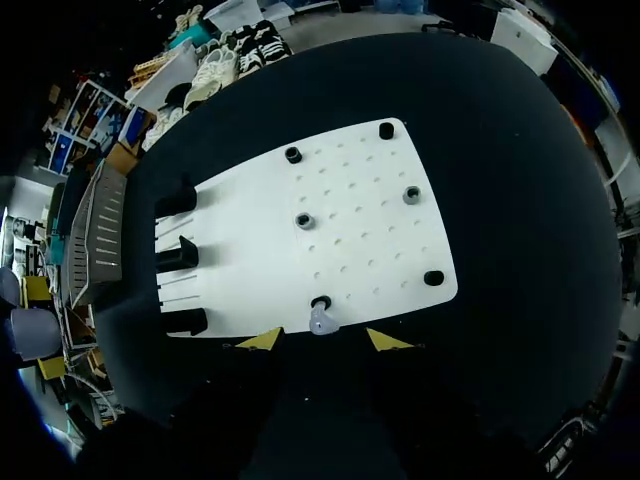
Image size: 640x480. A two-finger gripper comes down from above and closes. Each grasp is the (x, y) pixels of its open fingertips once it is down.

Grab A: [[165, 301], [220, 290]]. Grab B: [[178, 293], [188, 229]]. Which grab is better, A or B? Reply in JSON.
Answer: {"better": "B", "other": "misses"}

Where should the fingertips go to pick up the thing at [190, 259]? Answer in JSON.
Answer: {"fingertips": [[183, 228], [193, 291]]}

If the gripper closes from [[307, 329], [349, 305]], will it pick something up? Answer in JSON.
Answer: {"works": true}

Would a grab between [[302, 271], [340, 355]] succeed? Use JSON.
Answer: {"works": true}

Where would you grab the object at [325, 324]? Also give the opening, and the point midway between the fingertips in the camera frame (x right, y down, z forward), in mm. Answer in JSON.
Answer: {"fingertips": [[303, 326], [347, 299]], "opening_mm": 38, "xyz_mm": [0, 43, 141]}

